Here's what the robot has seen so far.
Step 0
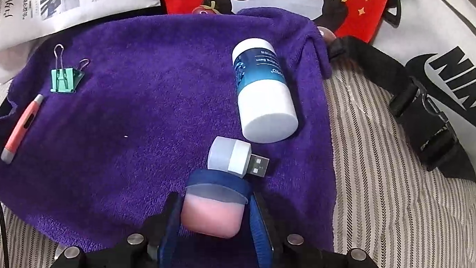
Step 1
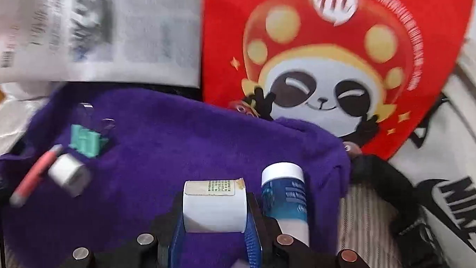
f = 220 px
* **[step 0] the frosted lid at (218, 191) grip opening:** 16 mm
